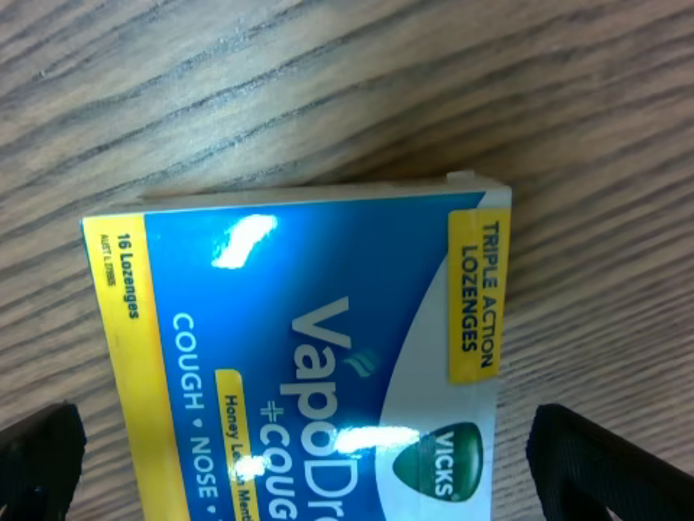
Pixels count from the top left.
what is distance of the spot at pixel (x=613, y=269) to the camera 12.2 cm.
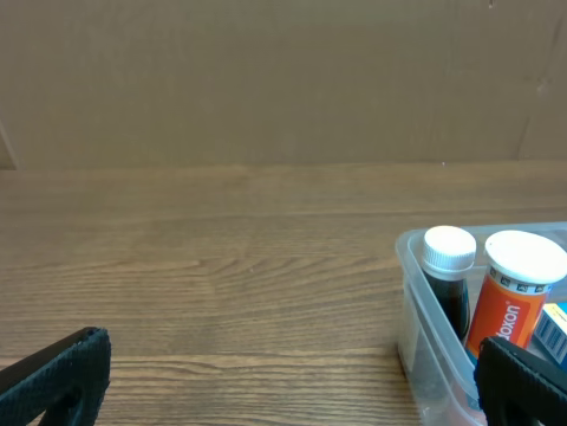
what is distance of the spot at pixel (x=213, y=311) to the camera 33.8 cm.
